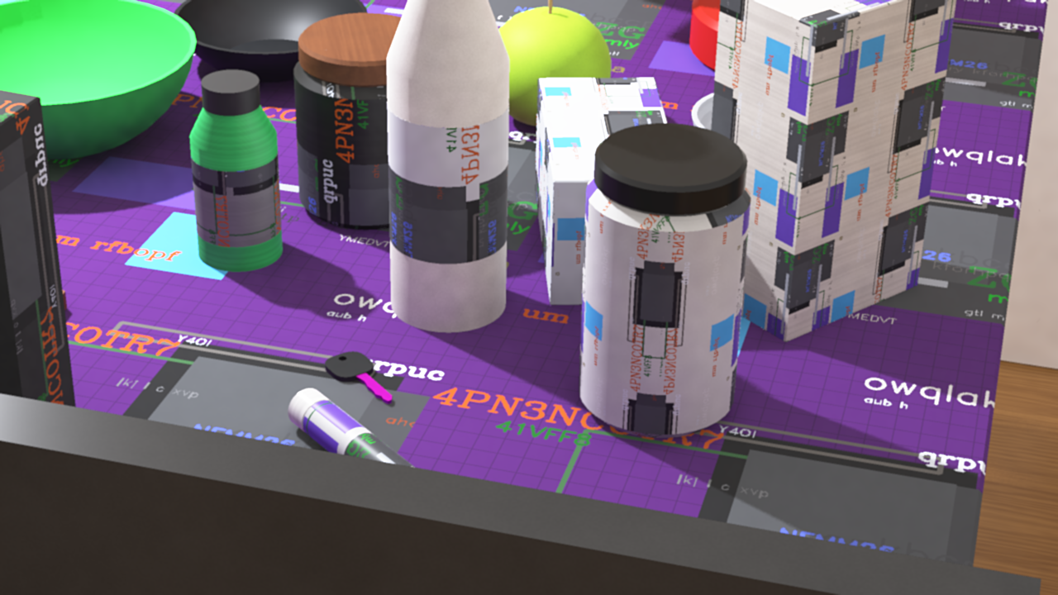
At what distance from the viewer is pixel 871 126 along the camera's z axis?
3.198ft

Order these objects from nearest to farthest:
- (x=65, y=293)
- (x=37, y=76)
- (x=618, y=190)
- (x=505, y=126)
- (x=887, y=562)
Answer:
(x=887, y=562), (x=618, y=190), (x=505, y=126), (x=65, y=293), (x=37, y=76)

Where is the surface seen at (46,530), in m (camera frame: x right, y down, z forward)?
(-0.127, 0.061, 0.521)

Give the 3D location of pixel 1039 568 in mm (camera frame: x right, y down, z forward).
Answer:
(537, 285, 2075)

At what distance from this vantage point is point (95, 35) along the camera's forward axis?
4.088ft

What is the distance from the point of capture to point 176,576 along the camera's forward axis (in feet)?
1.69

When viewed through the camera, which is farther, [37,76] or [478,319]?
[37,76]

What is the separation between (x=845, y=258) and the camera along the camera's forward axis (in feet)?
3.30

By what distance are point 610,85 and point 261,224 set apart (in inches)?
8.26

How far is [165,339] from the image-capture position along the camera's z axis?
3.267 feet

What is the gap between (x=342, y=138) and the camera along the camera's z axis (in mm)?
1067

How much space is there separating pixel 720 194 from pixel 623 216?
0.143 feet

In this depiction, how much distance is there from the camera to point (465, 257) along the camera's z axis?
0.99 metres

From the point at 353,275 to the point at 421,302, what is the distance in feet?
0.23

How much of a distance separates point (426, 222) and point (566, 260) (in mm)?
84

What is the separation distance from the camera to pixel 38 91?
1233mm

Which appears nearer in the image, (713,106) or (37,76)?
(713,106)

